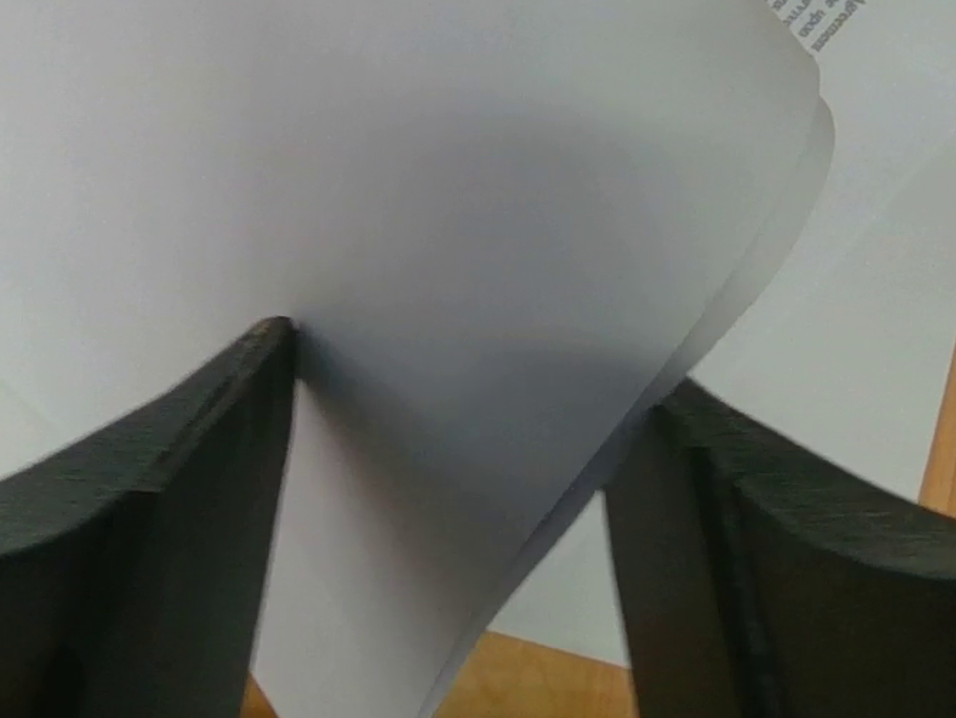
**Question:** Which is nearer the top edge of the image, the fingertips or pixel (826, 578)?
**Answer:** the fingertips

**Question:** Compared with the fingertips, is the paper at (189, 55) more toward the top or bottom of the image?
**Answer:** top

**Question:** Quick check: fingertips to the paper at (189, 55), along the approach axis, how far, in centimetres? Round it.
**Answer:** 5 centimetres

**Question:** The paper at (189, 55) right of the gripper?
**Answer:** nope

